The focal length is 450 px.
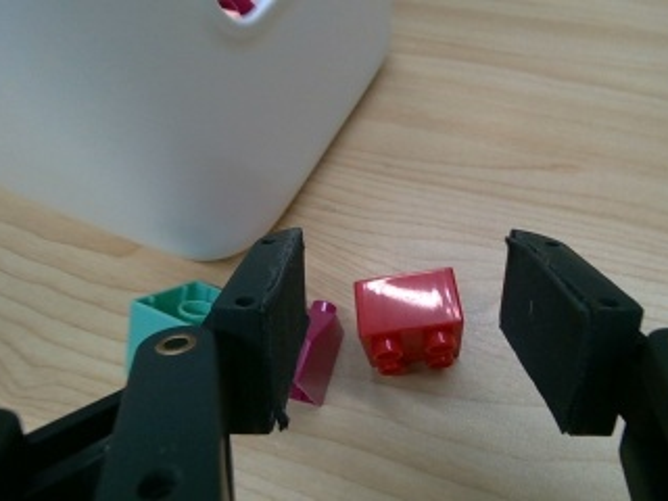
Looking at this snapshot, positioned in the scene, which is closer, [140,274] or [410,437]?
[410,437]

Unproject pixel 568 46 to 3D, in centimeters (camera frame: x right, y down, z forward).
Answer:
(12.3, -10.7, 22.7)

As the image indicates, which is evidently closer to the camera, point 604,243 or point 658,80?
point 604,243

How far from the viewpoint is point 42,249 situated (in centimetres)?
22.1

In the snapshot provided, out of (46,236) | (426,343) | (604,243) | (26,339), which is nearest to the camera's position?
(426,343)

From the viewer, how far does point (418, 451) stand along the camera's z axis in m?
0.143

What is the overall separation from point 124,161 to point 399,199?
0.109 meters

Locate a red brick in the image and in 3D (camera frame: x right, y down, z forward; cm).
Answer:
(408, 316), at (2.1, 1.9, 12.8)

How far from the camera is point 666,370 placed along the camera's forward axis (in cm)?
6.0

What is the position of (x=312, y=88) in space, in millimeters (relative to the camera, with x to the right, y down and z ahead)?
(-8, -61, 172)

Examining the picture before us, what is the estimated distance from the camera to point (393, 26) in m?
0.262

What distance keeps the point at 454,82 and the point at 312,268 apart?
124mm

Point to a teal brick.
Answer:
(168, 316)

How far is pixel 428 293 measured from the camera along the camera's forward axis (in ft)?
0.431

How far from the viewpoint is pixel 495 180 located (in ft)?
0.630

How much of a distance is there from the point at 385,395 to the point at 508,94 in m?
0.157

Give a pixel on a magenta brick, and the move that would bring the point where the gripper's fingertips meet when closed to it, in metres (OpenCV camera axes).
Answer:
(316, 351), offset (-0.023, 0.022, 0.026)

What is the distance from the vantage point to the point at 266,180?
168mm

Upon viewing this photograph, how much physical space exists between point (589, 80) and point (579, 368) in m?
0.193

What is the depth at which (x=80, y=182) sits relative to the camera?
0.501 feet
